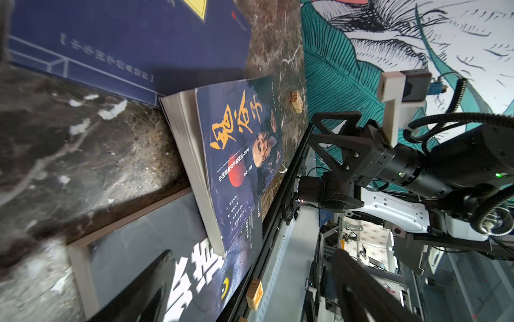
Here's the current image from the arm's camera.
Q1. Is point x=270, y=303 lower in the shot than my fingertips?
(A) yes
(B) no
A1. A

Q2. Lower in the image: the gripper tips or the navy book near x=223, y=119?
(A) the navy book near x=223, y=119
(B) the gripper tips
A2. B

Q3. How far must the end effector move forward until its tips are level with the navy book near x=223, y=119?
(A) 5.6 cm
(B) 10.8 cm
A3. B

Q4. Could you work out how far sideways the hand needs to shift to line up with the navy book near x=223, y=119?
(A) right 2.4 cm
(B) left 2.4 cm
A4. B

